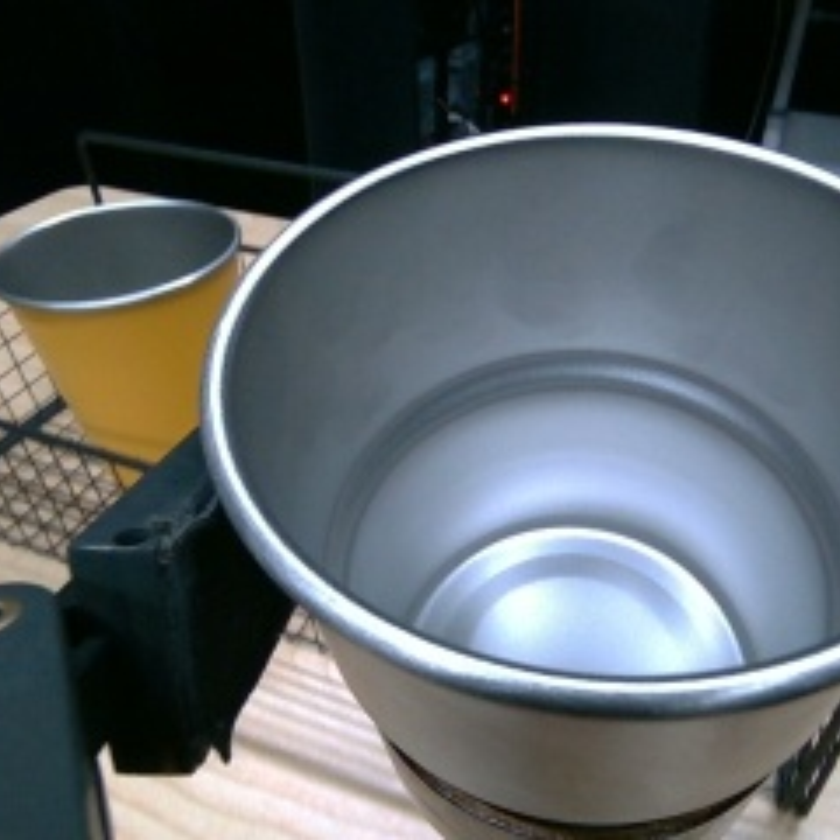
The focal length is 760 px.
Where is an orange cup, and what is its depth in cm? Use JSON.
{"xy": [127, 316], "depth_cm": 24.5}
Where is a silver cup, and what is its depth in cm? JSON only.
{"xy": [621, 474], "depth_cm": 12.2}
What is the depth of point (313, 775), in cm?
23.7
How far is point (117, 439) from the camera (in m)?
0.28
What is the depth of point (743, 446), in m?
0.11
